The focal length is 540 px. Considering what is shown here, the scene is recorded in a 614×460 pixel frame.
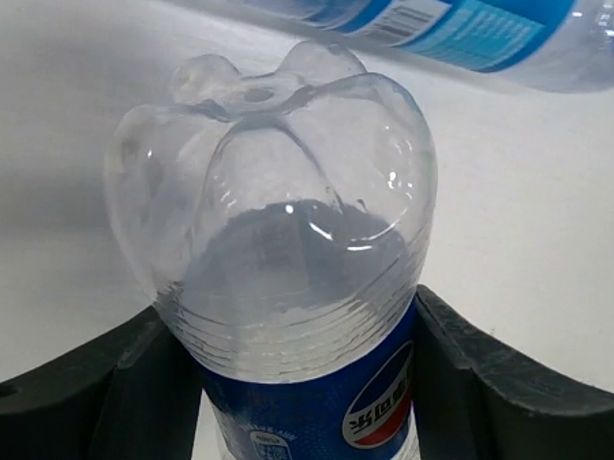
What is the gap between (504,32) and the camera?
0.148 metres

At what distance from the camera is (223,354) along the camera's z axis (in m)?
0.104

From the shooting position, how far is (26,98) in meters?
0.150

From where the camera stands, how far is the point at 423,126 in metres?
0.218

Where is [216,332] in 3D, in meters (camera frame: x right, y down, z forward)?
(-0.018, 0.020, 0.105)

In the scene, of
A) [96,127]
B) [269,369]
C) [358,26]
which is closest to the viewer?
[269,369]

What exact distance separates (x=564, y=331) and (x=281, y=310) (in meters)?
0.298

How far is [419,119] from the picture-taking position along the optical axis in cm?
21.6

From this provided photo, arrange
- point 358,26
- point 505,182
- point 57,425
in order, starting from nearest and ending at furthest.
point 57,425 → point 358,26 → point 505,182

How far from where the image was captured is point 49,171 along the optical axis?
16.0 centimetres

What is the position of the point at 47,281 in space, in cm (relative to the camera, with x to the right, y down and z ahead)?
(-8.2, 1.6, 17.2)

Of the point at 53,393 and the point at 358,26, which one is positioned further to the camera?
the point at 358,26

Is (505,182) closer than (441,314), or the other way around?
(441,314)

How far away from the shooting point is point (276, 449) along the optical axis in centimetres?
11.1

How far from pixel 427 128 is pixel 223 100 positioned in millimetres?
96

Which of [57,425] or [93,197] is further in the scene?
[93,197]

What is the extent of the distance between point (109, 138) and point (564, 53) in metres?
0.145

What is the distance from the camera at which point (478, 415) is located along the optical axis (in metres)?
0.075

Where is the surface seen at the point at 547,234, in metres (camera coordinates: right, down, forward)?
(0.133, 0.002, 0.289)

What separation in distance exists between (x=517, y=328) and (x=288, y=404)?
0.809 ft

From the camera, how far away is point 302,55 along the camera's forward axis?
0.572ft

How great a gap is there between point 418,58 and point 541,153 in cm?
9.6
